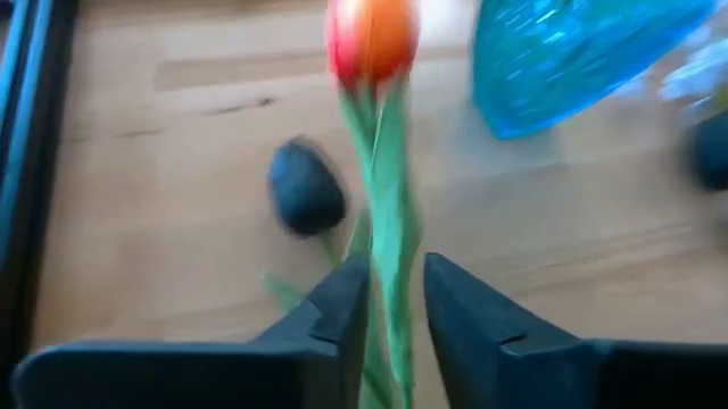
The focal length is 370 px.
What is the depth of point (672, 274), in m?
0.198
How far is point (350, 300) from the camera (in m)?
0.073
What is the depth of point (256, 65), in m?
0.239
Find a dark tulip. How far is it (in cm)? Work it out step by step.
Position in the image: (307, 194)
Opposite edges: (281, 146), (323, 231)
Apparent size = √((323 - 281)² + (231 - 146)²) = 95 px
Actual size ≈ 4.7 cm
Distance = focal length × actual size / apparent size = 370 × 4.7 / 95 = 18.3 cm
